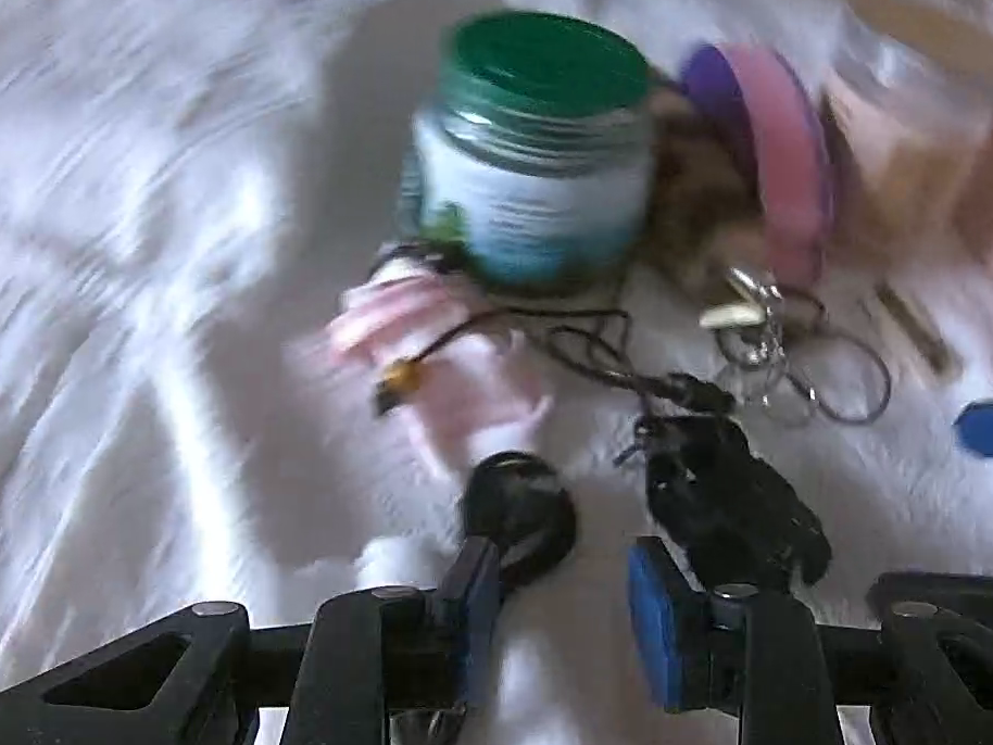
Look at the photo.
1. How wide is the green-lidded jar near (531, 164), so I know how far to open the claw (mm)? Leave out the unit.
73
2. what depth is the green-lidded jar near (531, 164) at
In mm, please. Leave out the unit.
226
